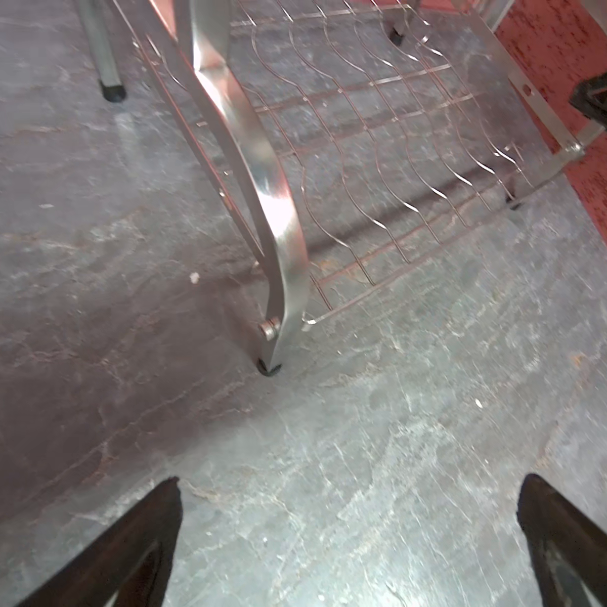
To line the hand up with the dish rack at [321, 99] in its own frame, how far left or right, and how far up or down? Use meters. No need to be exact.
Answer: Left 0.02 meters; up 0.10 meters
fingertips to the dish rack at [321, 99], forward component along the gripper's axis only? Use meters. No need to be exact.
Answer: 0.32 meters
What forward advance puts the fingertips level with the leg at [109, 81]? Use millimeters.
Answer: 233 millimeters
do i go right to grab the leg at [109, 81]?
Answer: No
